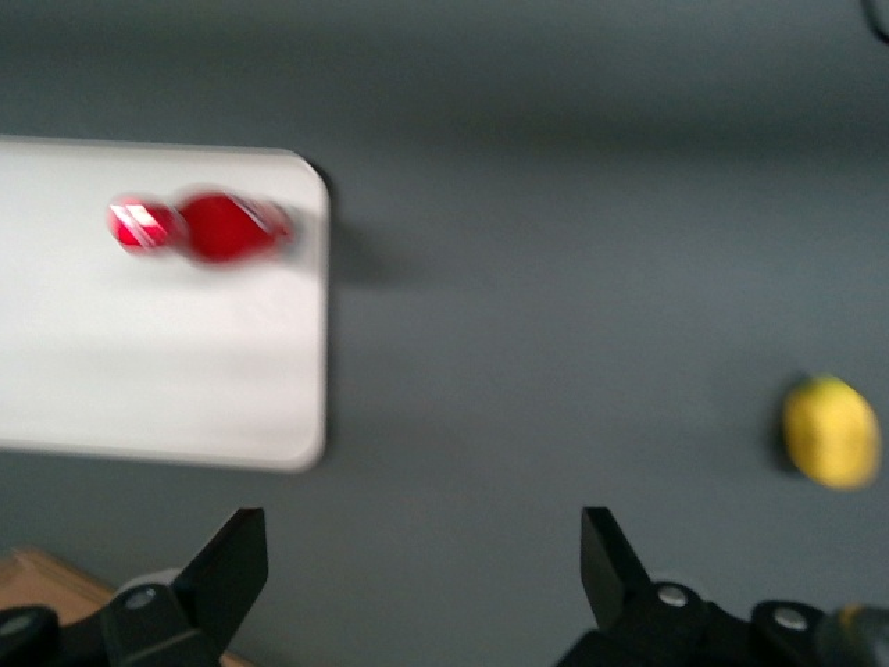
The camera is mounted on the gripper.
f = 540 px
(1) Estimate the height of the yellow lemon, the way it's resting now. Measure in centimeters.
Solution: 5.3 cm
